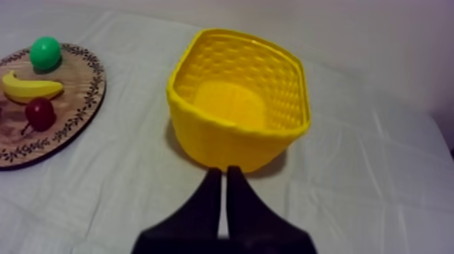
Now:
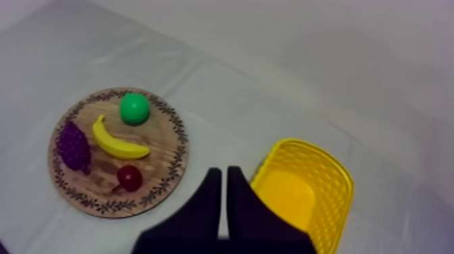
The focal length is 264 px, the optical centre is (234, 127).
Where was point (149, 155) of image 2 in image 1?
[63, 92]
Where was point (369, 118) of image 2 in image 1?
[297, 24]
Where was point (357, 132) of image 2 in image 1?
[290, 44]
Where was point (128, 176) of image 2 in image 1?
[37, 108]
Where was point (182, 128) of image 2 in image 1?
[97, 62]
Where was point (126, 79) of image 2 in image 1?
hidden
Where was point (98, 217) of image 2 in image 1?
[8, 169]
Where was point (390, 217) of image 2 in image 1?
[357, 116]
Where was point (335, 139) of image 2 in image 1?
hidden
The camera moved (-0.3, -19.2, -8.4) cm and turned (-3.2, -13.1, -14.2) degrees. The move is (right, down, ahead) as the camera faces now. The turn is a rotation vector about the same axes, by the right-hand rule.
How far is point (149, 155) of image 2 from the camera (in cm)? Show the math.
Match in image 1: (63, 92)
Lens distortion: too large to triangulate
Depth by eye ≈ 50.3 cm
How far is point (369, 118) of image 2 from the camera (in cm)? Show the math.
Match in image 1: (297, 24)
Lens distortion: too large to triangulate
Depth by eye ≈ 59.2 cm
